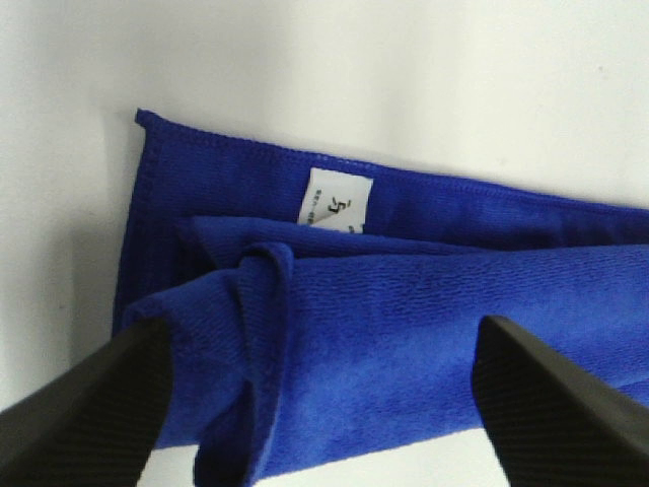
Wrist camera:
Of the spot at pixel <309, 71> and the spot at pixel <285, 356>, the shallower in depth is the spot at pixel <285, 356>.
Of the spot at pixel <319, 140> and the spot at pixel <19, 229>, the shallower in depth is the spot at pixel <19, 229>.
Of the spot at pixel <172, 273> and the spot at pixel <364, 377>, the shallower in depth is the spot at pixel <364, 377>.
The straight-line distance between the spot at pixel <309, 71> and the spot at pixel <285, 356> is 10.2 centimeters.
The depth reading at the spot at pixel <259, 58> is 17.3 centimeters.
